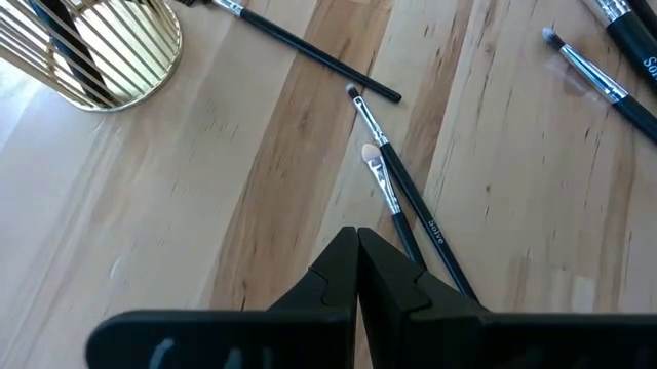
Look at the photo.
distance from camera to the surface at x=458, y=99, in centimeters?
17.7 centimeters

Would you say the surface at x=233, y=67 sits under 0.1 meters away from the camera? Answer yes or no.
no

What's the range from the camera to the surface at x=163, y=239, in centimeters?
16.3 centimeters

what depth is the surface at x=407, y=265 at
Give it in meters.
0.077 meters

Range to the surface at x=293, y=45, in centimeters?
18.5 centimeters

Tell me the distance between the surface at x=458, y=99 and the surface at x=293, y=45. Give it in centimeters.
9.5 centimeters

